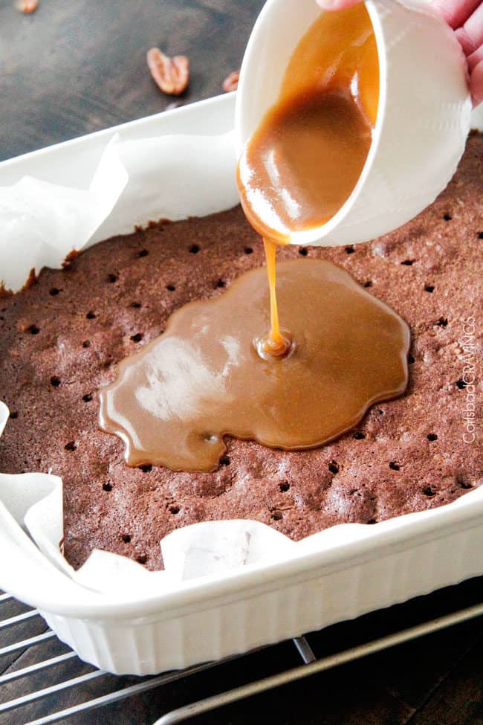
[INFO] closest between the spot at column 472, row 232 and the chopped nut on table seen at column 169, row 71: The spot at column 472, row 232
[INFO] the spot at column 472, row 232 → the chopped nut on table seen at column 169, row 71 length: 8.2 in
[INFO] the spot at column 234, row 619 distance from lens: 20.7 in
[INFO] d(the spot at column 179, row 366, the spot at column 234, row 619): 4.7 in
